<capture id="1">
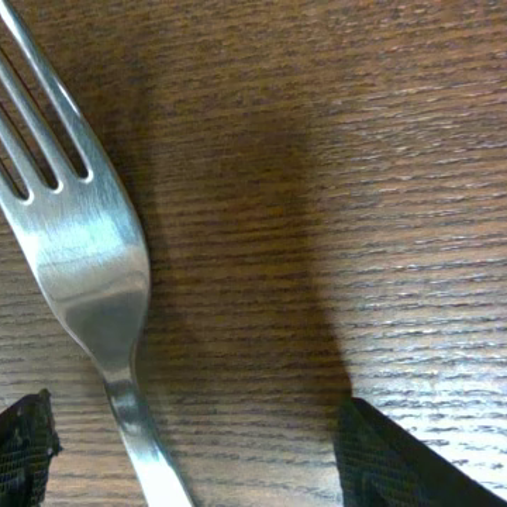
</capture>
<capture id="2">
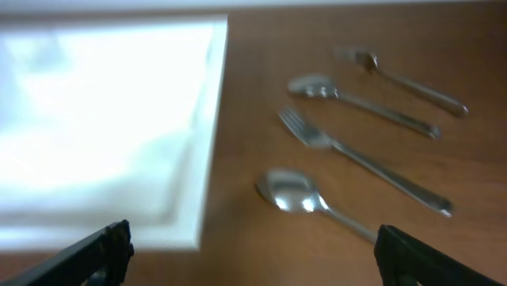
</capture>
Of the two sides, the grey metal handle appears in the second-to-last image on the left.
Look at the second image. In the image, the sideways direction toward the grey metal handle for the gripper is right.
